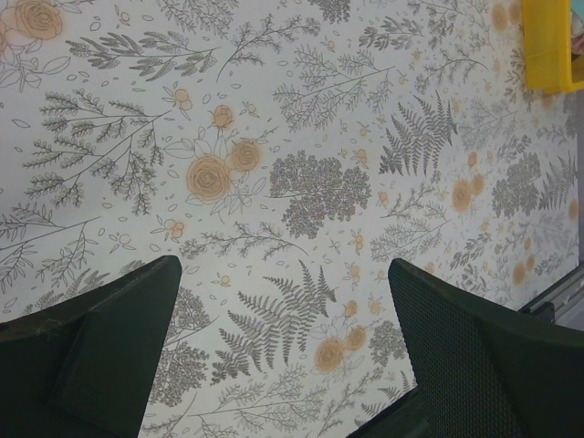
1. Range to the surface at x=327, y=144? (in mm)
374 mm.
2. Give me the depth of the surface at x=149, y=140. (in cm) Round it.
28 cm.
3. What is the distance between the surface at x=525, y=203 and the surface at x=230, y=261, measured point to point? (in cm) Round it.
53 cm.
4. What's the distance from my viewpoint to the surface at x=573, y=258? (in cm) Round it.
71 cm.
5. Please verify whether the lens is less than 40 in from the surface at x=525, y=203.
Yes.
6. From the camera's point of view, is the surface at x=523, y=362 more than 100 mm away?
No.
